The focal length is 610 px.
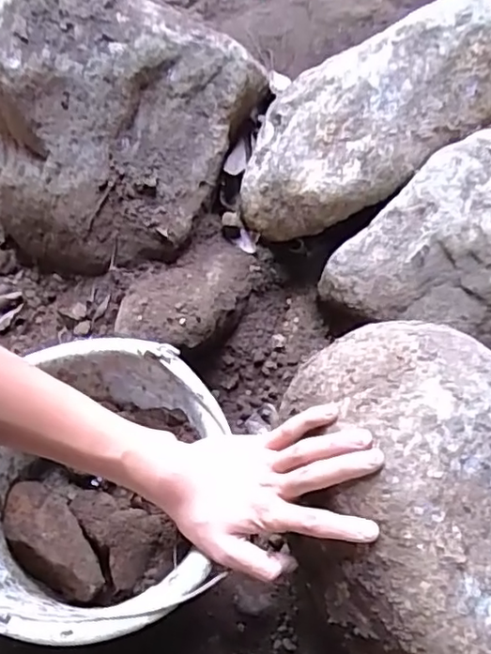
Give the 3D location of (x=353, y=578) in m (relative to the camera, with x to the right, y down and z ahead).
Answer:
(0.073, 0.170, 0.401)

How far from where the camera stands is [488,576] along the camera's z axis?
0.400m

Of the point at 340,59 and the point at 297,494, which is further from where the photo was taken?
the point at 340,59

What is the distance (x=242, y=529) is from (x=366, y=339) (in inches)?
6.71

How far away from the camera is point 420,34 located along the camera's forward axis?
629 millimetres

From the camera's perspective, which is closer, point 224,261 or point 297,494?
point 297,494

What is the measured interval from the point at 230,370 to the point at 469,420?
31.0 centimetres

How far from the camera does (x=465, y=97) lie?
24.82 inches

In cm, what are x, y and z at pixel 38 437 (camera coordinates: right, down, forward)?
(-14.2, 7.6, 40.0)

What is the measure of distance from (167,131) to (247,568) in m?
0.444

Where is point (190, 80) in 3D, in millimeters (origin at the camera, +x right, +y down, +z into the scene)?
(-58, -251, 648)

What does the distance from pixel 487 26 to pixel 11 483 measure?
2.067ft

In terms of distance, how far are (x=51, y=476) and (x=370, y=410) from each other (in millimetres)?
366

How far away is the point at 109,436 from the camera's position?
42.3 centimetres

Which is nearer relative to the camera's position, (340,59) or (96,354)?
(96,354)

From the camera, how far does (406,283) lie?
1.864 ft

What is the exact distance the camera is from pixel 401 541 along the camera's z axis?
1.242ft

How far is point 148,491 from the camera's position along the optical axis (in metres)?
0.435

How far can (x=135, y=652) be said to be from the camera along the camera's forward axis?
1.805 ft

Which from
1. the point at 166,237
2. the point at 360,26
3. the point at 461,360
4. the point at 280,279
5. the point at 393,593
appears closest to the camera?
the point at 393,593

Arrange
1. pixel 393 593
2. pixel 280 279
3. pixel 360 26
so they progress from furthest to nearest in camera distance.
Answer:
pixel 360 26
pixel 280 279
pixel 393 593

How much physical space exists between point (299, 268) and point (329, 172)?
0.387ft

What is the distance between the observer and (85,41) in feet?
1.982
